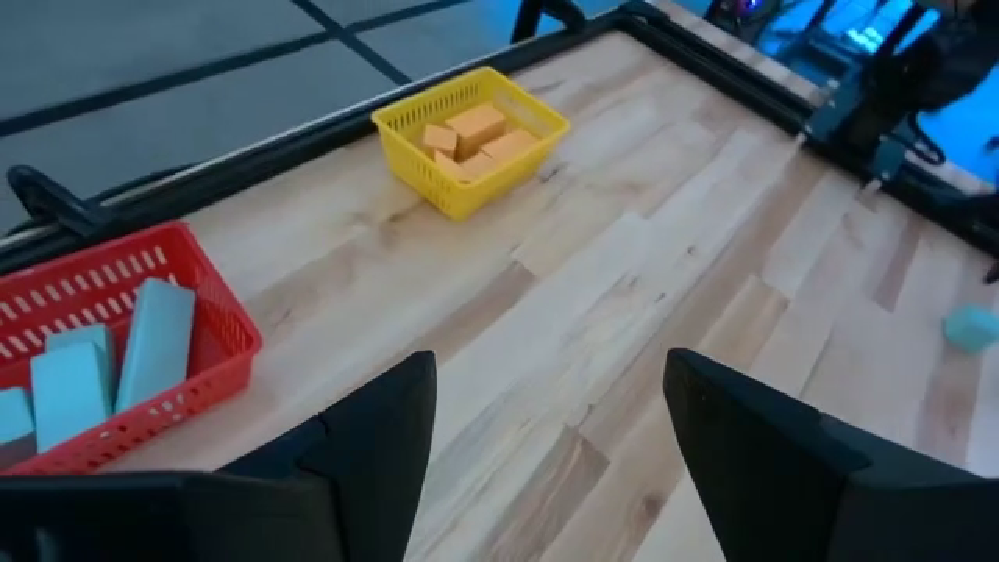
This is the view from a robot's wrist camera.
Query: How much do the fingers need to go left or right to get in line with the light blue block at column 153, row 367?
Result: left by 8.5 in
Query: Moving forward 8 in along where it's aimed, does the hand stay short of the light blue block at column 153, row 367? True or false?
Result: false
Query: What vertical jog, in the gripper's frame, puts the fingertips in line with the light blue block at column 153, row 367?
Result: down by 3.5 in
